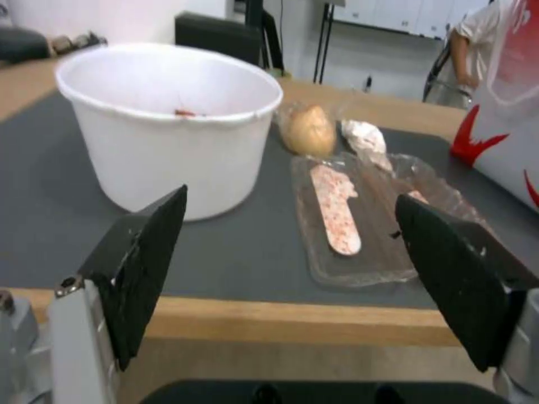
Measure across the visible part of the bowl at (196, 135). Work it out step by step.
True size: about 18.6 cm
Endpoints: (75, 114), (264, 147)
Apparent size = sqrt((264 - 75)^2 + (147 - 114)^2) = 192 px
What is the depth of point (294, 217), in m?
0.326
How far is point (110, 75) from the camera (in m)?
0.339
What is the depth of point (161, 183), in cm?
25.7
